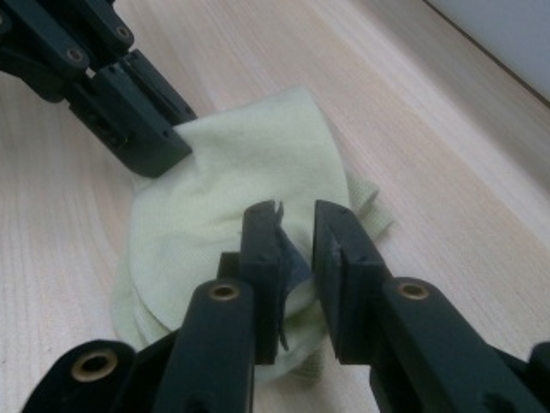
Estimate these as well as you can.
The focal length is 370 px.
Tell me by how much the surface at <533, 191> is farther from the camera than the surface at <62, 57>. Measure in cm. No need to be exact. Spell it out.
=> Four centimetres
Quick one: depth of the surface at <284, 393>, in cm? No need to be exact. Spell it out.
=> Eleven centimetres
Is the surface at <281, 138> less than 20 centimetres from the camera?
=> Yep
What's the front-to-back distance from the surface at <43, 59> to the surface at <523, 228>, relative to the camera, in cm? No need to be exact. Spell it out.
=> Three centimetres
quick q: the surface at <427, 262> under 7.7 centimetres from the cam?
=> Nope
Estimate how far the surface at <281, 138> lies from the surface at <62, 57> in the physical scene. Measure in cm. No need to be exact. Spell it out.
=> Seven centimetres
